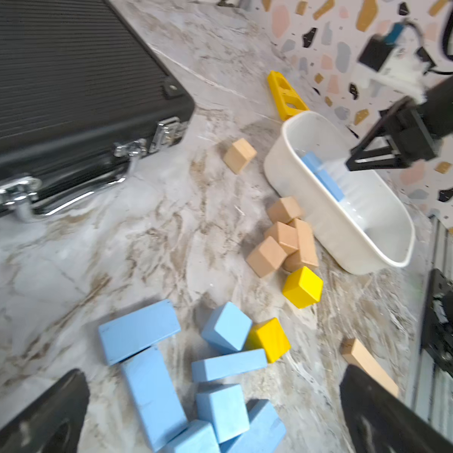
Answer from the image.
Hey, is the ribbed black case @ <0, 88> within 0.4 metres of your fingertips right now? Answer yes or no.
Yes
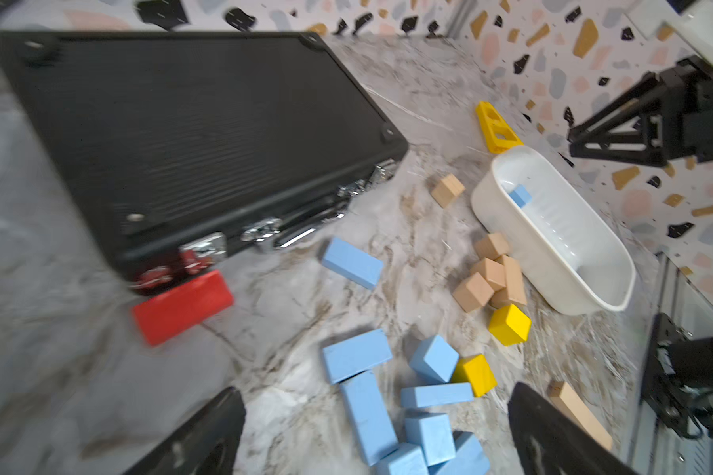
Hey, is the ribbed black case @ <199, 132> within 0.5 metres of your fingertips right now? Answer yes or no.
Yes
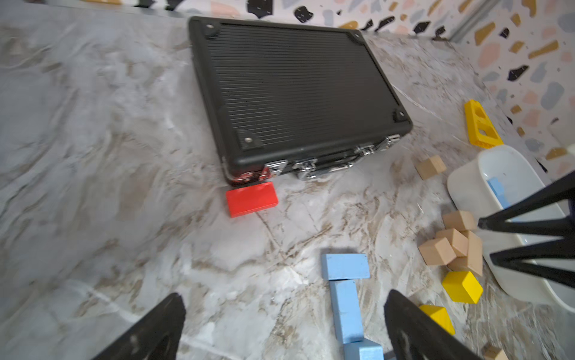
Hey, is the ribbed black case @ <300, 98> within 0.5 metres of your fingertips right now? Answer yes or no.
Yes
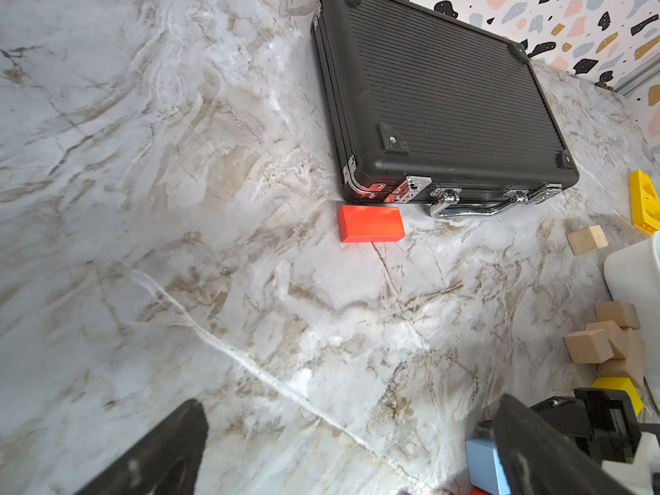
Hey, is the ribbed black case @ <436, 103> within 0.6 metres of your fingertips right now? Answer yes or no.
Yes
